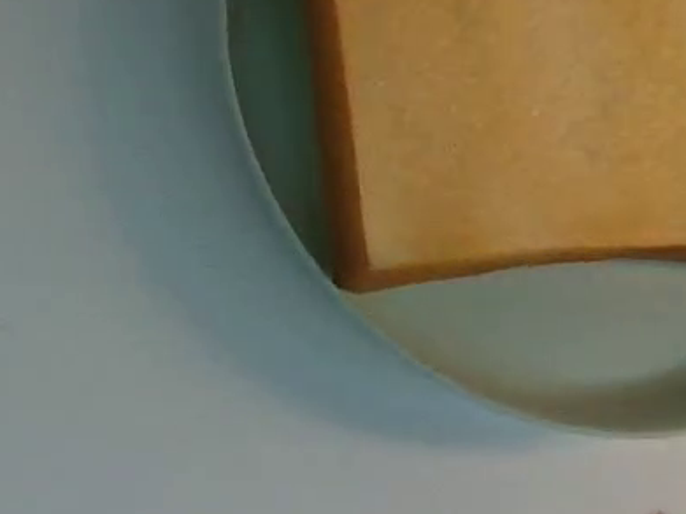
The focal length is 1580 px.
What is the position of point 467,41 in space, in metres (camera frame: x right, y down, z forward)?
(0.027, -0.047, 0.355)

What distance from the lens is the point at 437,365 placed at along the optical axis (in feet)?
1.22

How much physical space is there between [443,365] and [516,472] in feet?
0.10

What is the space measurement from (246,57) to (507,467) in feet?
0.37

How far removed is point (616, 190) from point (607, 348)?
0.144ft

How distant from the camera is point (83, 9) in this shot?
36.3 centimetres

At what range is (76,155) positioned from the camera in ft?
1.16

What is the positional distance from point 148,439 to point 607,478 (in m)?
0.11

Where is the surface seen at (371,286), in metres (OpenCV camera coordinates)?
(0.006, 0.007, 0.353)

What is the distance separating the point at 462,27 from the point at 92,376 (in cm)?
11.1

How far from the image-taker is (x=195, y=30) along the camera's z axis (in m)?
0.37

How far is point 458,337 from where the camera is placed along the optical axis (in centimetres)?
37.5

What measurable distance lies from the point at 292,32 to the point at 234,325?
7.2cm

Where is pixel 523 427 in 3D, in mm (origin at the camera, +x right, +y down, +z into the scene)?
(41, 40, 380)

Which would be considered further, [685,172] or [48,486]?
[685,172]

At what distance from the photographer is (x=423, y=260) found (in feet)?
1.12

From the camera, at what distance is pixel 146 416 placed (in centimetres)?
34.5

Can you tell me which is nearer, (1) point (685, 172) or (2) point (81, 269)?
(2) point (81, 269)

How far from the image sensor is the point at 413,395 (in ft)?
1.22

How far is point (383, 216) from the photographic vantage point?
33.9 cm
